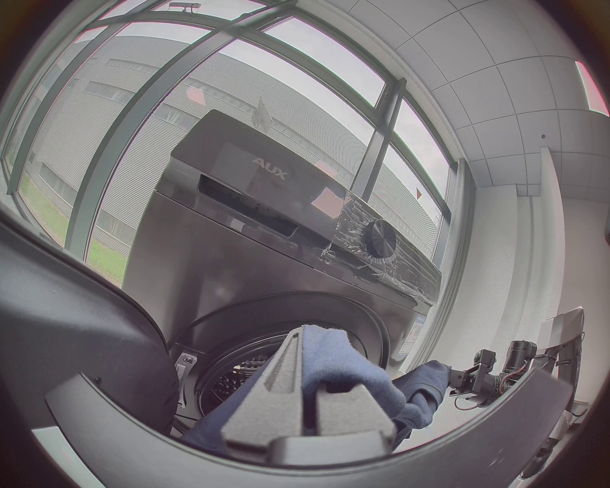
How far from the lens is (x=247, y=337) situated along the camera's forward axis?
19.4cm

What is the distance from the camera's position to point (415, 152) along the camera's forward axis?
1.355 metres

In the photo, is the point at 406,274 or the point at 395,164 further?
the point at 395,164

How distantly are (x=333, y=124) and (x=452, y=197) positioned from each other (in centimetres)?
184.6

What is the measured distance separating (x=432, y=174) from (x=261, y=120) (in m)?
1.867

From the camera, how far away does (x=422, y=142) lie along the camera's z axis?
138.6cm

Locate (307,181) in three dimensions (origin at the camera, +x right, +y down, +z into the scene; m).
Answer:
(0.003, -0.075, 0.196)

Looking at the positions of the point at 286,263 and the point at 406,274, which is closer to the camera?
the point at 286,263

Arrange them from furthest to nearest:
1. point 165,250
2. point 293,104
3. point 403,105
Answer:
point 403,105 > point 293,104 > point 165,250

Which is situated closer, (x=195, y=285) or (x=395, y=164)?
(x=195, y=285)

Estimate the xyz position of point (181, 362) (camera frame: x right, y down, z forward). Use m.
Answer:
(-0.168, 0.161, 0.160)

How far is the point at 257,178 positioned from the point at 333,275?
154 millimetres

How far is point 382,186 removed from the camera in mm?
1223

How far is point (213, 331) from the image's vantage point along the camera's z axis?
17.7 cm

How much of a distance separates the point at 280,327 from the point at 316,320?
53 mm

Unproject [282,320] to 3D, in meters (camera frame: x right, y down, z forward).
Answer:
(-0.031, 0.104, 0.210)

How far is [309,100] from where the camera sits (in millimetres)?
955

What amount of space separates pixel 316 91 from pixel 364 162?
666 millimetres

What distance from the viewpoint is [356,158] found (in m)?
1.153

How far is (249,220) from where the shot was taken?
0.576 ft

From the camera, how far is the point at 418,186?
144.3cm

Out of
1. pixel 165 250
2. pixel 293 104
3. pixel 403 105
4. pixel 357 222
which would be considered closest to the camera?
pixel 165 250

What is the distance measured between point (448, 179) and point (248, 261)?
269.8 centimetres
